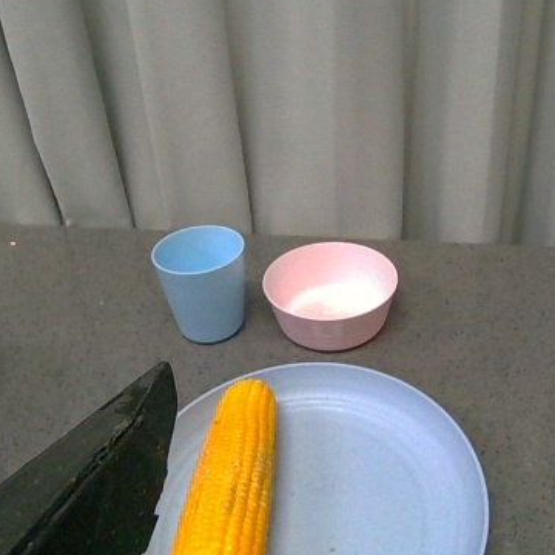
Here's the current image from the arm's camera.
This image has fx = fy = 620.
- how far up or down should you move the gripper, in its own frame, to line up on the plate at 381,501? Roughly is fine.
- down by 27 centimetres
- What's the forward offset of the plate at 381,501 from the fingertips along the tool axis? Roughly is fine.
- 18 centimetres
